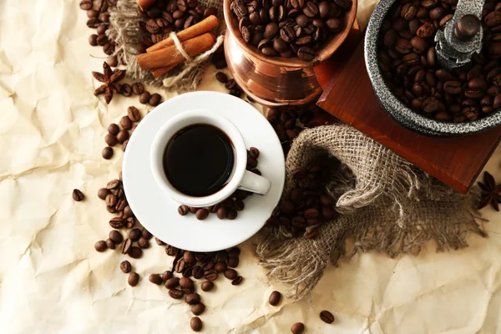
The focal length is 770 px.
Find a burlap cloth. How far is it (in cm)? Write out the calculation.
Position in the image: (366, 209)
Edge pixels: (259, 244), (473, 192)
Size in pixels = sqrt((473 - 259)^2 + (244 - 192)^2) = 220 px
True size: about 17.5 cm
Depth = focal length * true size / size in pixels = 770 * 17.5 / 220 = 61.2 cm
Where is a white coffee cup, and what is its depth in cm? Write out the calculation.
Position in the image: (239, 159)
Edge pixels: (156, 134), (269, 189)
Size in pixels = sqrt((269 - 156)^2 + (189 - 134)^2) = 126 px
True size: about 8.8 cm
Depth = focal length * true size / size in pixels = 770 * 8.8 / 126 = 53.8 cm
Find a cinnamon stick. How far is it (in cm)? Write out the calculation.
Position in the image: (174, 53)
Edge pixels: (139, 65), (215, 39)
Size in pixels = sqrt((215 - 139)^2 + (65 - 39)^2) = 80 px
True size: about 6.6 cm
Depth = focal length * true size / size in pixels = 770 * 6.6 / 80 = 63.5 cm
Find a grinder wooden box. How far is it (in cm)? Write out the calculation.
Position in the image: (389, 133)
Edge pixels: (319, 68), (478, 174)
Size in pixels = sqrt((478 - 319)^2 + (174 - 68)^2) = 191 px
True size: about 13.8 cm
Depth = focal length * true size / size in pixels = 770 * 13.8 / 191 = 55.6 cm
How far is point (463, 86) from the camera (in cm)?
52.7
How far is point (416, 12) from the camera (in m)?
0.53
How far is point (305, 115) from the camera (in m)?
0.64
